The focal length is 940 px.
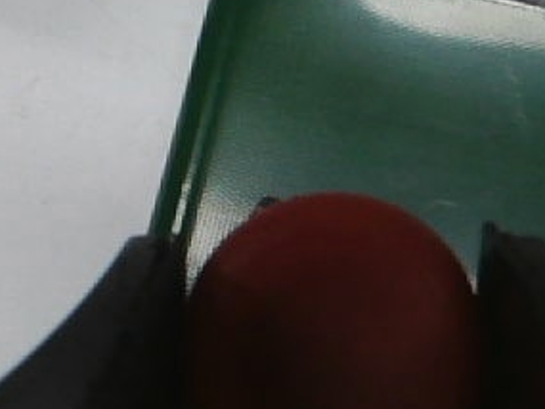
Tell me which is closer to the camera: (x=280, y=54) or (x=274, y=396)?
(x=274, y=396)

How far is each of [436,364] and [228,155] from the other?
10.5 centimetres

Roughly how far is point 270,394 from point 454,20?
122 mm

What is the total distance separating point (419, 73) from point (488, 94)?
16 mm

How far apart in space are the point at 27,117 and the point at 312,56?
111mm

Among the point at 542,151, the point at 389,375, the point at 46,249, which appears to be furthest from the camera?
the point at 46,249

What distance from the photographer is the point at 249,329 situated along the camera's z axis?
117mm

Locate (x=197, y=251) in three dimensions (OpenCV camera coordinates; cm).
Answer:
(-1.6, 1.0, 21.1)

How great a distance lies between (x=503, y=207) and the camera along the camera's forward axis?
0.682 feet

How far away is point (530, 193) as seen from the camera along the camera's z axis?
20.8cm

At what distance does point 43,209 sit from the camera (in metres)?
0.28

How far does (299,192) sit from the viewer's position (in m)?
0.21

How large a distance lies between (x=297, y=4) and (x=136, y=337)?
131 mm

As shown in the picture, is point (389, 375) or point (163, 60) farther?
point (163, 60)

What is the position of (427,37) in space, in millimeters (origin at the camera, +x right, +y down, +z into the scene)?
(35, -38, 211)

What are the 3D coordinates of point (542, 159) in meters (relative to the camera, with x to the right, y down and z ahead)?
(0.060, -0.010, 0.208)

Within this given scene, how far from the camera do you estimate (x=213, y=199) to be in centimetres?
21.1

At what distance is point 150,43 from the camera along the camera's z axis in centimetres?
28.5

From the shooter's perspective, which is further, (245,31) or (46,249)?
(46,249)

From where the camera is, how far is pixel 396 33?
211 millimetres

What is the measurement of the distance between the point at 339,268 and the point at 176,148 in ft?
0.35

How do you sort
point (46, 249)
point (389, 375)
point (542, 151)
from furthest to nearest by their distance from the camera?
point (46, 249) → point (542, 151) → point (389, 375)

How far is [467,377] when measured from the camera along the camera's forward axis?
0.384 feet
